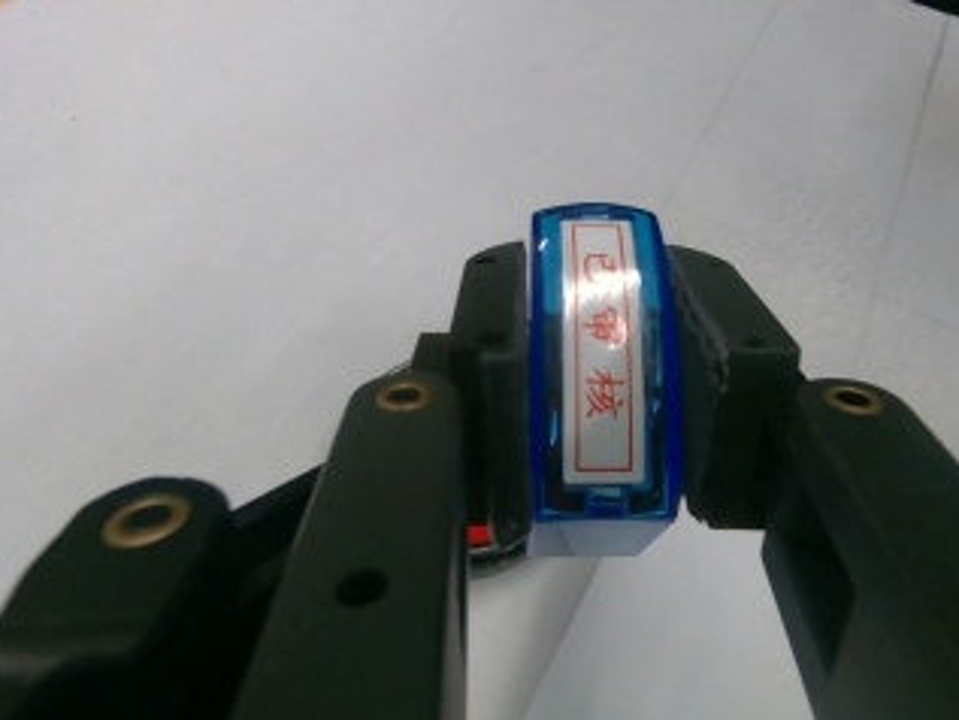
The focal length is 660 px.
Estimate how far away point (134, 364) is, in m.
0.205
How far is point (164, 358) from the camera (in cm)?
20.8
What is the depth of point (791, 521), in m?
0.081
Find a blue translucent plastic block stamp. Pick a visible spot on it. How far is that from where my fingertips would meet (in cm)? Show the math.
Where the fingertips would meet: at (576, 334), depth ≈ 10.8 cm
Blue translucent plastic block stamp: at (603, 304), depth ≈ 10.3 cm
Forward = object depth − fingertip depth = 10.3 − 10.8 = -0.5 cm
Right of the fingertips ≈ 0.4 cm
Down from the fingertips ≈ -0.5 cm
Total distance = √(forward² + right² + down²) = √((-0.5)² + 0.4² + (-0.5)²) = 0.8 cm
